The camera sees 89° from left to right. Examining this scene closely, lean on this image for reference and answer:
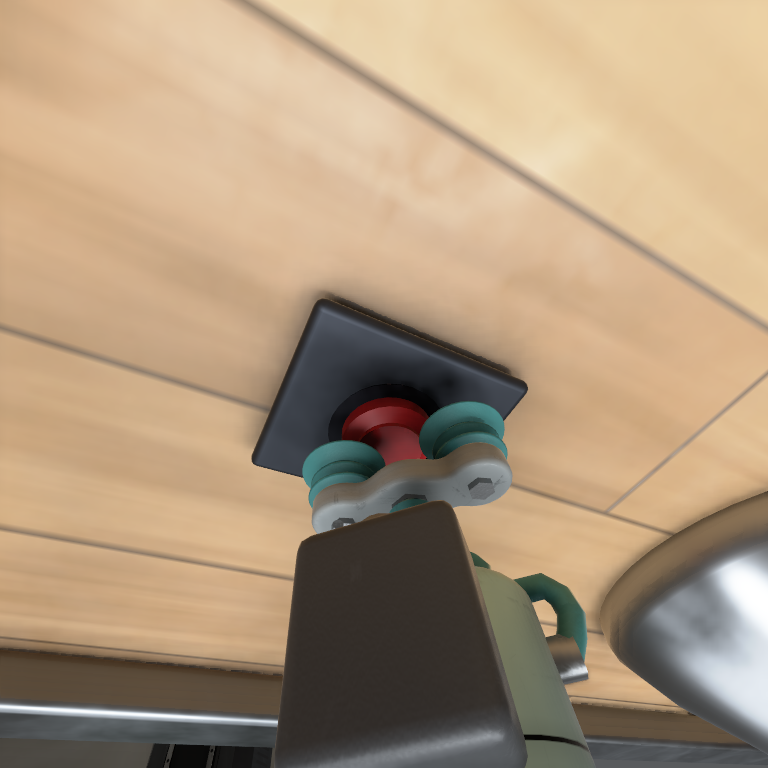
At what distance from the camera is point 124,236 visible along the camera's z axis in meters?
0.135

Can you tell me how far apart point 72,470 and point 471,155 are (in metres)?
0.226

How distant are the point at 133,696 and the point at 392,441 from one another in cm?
30.4

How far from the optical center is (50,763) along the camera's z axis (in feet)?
7.595

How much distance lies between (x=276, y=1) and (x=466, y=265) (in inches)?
3.76

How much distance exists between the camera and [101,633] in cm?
27.8

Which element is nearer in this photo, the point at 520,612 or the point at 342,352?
the point at 520,612

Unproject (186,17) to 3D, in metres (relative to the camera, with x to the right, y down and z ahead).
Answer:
(-0.054, -0.099, 0.106)

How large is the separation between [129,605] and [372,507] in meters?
0.237

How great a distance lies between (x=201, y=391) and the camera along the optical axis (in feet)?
0.567

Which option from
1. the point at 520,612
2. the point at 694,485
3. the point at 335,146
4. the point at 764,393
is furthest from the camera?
the point at 694,485

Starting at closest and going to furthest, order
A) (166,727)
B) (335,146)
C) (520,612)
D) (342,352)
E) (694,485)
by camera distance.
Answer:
(520,612) < (335,146) < (342,352) < (694,485) < (166,727)

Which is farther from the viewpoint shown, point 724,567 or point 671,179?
point 724,567

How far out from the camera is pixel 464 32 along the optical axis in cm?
11.3

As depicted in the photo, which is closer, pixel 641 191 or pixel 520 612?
pixel 520 612

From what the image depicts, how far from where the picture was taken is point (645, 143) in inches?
5.22

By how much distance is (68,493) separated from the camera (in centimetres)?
20.0

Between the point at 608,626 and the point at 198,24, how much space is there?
0.424 meters

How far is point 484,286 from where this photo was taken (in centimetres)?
15.7

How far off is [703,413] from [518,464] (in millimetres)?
99

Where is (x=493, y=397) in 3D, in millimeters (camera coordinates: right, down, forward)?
(48, 6, 171)

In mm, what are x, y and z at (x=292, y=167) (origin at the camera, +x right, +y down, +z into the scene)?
(-30, -71, 128)

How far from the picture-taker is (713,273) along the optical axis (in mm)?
162
